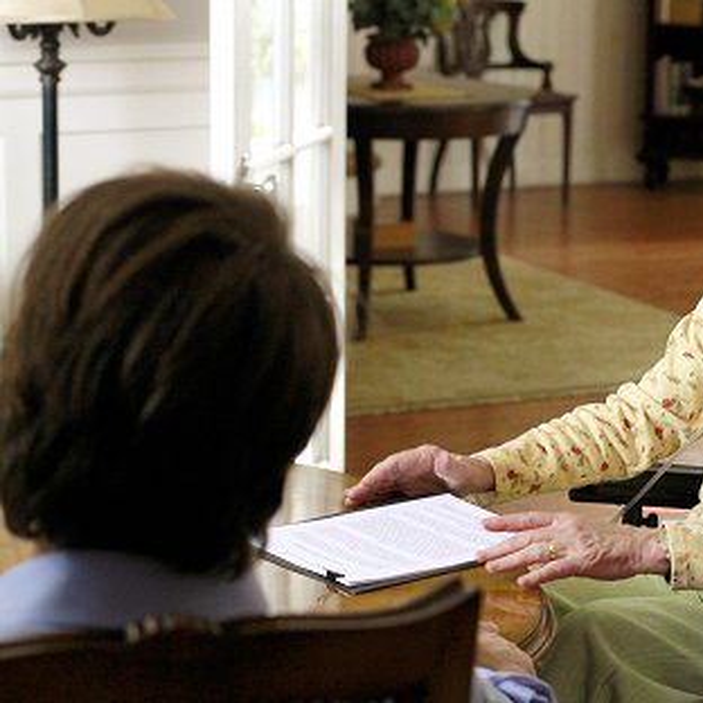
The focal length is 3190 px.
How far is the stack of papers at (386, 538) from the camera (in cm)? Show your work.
Edge pixels: (269, 560), (493, 515)
Physical size ≈ 23.4 cm
Size in the image = √((493 - 269)² + (560 - 515)²) = 228 px
Depth = focal length · physical size / size in the image = 3190 · 23.4 / 228 = 327.4 cm
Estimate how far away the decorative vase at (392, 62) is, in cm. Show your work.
Edge pixels: (364, 53), (420, 53)
Physical size ≈ 17.5 cm
Size in the image = 420 - 364 = 56 px
Depth = focal length · physical size / size in the image = 3190 · 17.5 / 56 = 996.9 cm
